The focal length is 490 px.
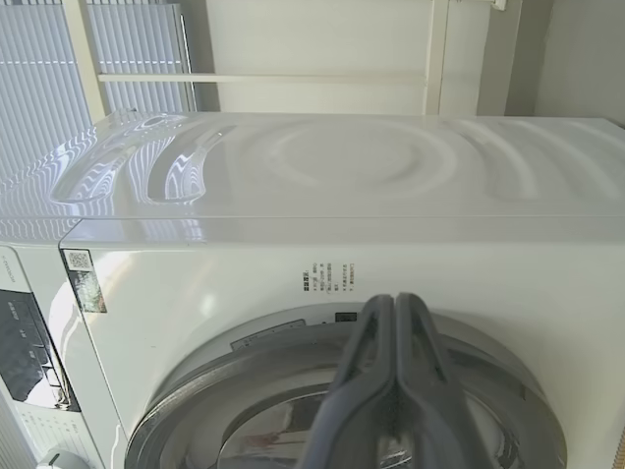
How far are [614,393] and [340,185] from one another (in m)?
0.372

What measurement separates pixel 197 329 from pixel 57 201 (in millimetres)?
173

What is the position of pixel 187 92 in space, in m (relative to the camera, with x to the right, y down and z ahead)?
(-0.279, -0.319, 1.138)

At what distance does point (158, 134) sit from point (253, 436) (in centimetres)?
36.2

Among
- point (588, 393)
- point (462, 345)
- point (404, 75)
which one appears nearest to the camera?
point (462, 345)

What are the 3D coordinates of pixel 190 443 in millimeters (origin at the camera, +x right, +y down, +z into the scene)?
(-118, 208, 492)

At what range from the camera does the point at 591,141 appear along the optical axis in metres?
0.549

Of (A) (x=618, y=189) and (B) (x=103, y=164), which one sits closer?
(A) (x=618, y=189)

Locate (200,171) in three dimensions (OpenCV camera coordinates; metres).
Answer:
(-0.110, -0.062, 0.507)

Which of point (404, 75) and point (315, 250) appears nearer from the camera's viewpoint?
point (315, 250)

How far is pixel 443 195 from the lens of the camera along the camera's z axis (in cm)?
44.2

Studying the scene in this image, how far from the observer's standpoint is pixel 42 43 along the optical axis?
111.9cm

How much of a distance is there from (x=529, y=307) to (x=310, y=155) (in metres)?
0.278

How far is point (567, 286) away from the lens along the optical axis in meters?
0.407

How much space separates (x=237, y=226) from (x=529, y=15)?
0.838m

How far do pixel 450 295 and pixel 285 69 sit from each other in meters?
0.844

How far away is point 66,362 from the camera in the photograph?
0.484 metres

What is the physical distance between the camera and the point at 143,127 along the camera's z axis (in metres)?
0.621

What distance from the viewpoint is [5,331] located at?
0.475 m

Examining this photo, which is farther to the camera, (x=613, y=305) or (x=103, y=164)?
(x=103, y=164)

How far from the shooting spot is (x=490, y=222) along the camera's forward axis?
40.1cm

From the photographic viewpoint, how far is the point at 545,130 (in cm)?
58.7

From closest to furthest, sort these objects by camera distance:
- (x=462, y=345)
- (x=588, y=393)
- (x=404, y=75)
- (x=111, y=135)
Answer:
(x=462, y=345) → (x=588, y=393) → (x=111, y=135) → (x=404, y=75)
